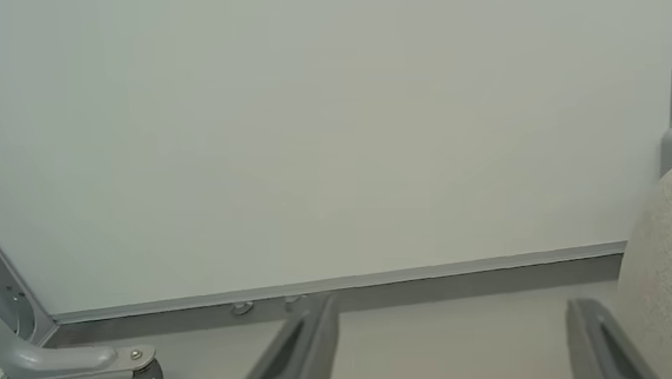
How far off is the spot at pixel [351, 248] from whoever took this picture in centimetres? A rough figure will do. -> 84
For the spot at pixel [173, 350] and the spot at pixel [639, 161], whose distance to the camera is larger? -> spot at pixel [173, 350]
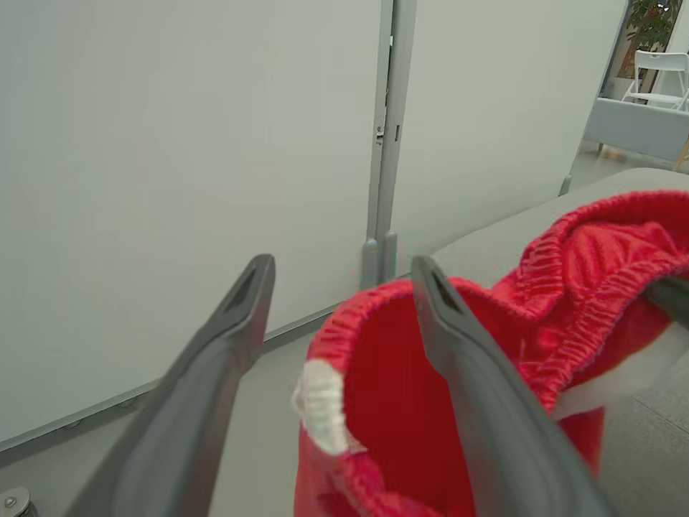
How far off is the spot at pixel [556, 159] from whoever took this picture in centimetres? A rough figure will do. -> 122
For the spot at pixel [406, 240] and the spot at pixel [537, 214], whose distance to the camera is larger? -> spot at pixel [406, 240]
